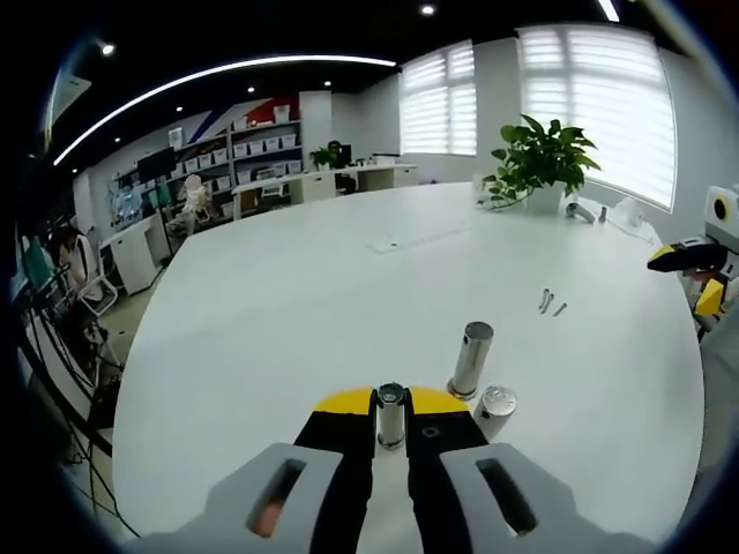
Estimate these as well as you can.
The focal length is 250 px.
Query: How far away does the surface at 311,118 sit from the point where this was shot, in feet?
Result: 13.8 ft
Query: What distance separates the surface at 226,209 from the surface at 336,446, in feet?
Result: 17.3 ft
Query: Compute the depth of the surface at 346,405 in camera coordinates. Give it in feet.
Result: 0.3 ft
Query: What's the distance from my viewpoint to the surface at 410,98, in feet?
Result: 11.0 ft
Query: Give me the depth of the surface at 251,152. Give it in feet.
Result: 12.5 ft
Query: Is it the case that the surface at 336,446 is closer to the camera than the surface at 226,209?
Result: yes
